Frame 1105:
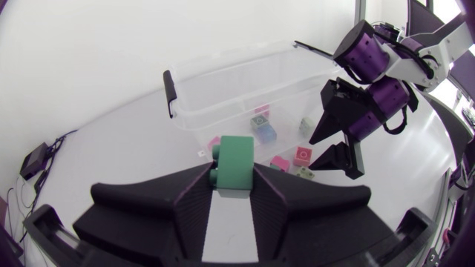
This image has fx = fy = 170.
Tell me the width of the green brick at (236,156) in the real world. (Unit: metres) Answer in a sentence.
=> It measures about 0.020 metres.
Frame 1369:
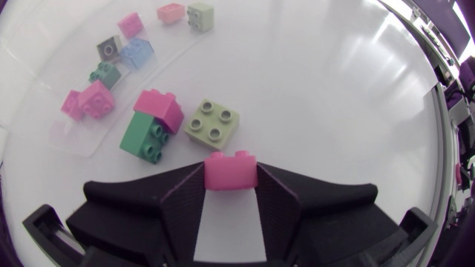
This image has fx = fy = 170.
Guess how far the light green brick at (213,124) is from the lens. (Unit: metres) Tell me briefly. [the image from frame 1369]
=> Roughly 0.123 metres.
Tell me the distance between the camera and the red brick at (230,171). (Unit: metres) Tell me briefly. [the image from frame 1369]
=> Roughly 0.095 metres from the viewpoint.
